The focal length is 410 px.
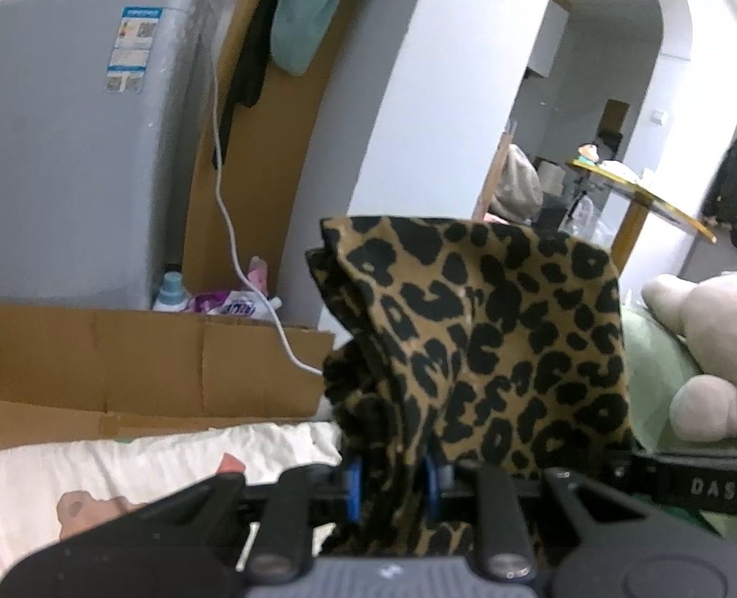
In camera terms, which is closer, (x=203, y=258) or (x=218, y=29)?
(x=218, y=29)

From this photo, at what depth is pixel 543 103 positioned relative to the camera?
2.991 m

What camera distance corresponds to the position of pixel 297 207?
91.5 cm

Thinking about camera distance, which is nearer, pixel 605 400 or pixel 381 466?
pixel 381 466

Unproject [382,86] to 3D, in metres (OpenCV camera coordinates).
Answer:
(0.018, -0.336, 0.573)

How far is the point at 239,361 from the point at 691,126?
2492 mm

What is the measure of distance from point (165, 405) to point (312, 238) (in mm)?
443

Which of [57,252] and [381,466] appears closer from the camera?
[381,466]

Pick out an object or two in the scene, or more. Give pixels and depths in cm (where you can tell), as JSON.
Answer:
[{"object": "cardboard sheet", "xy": [148, 370], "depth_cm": 66.8}, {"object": "plush toy", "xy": [735, 359], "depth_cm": 35.8}, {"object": "cream printed bed sheet", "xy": [121, 469], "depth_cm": 55.3}, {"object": "grey appliance", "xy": [66, 156]}, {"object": "leopard-print garment", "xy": [493, 337], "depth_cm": 20.5}]

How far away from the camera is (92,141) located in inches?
19.99

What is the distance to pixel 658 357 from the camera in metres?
0.483

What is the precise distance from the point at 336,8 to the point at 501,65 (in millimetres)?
343

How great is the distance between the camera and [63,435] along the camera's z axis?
0.580 meters

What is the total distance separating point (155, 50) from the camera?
1.577 feet

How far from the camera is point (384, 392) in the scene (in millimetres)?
130

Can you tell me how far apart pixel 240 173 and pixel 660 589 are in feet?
3.112

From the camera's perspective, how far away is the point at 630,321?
554mm

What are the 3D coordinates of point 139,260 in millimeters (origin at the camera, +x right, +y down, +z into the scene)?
(-413, -81, 647)
